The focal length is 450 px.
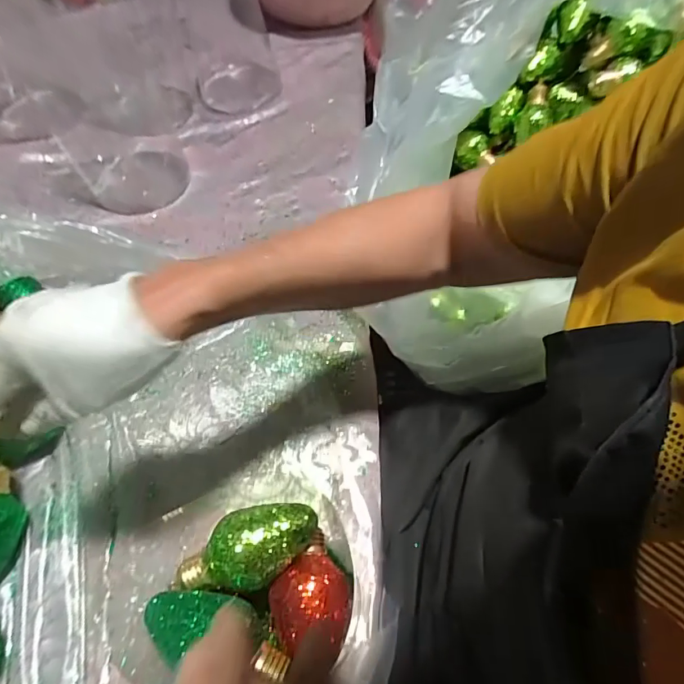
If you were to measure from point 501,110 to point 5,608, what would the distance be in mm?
772

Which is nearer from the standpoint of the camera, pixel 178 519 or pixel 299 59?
pixel 178 519

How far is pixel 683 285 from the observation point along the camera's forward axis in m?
0.178

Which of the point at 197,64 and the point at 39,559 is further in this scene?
the point at 197,64

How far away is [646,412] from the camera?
0.504 ft

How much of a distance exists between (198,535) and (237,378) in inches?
6.19

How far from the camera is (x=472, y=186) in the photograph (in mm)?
315

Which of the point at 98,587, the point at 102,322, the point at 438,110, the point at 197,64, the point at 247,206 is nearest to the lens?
the point at 102,322

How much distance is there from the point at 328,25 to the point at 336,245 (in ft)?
2.445

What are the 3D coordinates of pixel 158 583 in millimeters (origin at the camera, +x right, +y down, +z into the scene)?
(-151, 201, 362)

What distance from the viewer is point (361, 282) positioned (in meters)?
0.307

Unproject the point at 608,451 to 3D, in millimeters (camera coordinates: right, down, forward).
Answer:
(95, 39, 154)

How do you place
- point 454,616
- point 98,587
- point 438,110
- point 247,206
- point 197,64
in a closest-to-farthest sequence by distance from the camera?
1. point 454,616
2. point 98,587
3. point 438,110
4. point 247,206
5. point 197,64

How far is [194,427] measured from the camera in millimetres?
444

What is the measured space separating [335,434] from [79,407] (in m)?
0.238

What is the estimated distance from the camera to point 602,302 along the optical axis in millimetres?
224

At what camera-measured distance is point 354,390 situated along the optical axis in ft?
1.500

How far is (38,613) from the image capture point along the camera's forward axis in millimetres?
358

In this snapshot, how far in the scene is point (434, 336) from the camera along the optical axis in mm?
408

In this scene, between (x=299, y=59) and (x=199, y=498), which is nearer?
(x=199, y=498)

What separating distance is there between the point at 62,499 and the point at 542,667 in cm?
40.6

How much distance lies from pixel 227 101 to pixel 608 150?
25.65 inches

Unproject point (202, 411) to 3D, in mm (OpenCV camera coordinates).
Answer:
(-139, 72, 453)
